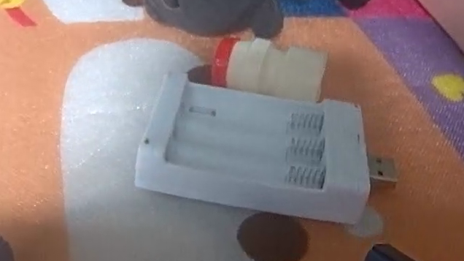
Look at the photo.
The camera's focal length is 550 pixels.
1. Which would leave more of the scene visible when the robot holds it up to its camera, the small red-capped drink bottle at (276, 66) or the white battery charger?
the small red-capped drink bottle
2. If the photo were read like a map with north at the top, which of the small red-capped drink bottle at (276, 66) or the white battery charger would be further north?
the small red-capped drink bottle
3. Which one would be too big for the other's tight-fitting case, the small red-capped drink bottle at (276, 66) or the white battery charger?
the white battery charger
